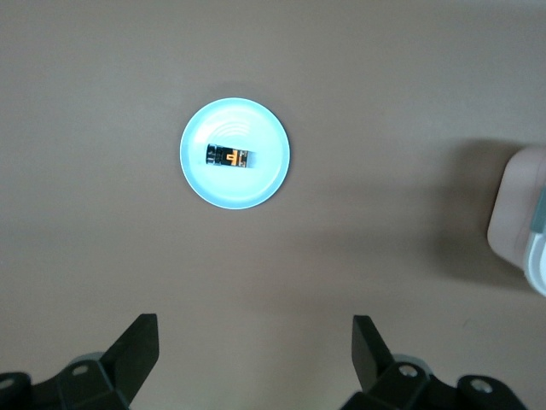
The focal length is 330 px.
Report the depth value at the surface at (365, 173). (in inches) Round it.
From the viewpoint of this photo, the surface at (365, 173) is 23 inches away.
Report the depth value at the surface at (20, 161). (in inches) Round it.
From the viewpoint of this photo, the surface at (20, 161) is 23 inches away.
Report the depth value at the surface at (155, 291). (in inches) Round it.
From the viewpoint of this photo, the surface at (155, 291) is 24 inches away.
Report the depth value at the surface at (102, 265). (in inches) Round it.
From the viewpoint of this photo, the surface at (102, 265) is 24 inches away.
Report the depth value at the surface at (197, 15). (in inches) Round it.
From the viewpoint of this photo, the surface at (197, 15) is 21 inches away.
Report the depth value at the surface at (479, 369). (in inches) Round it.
From the viewpoint of this photo, the surface at (479, 369) is 25 inches away.
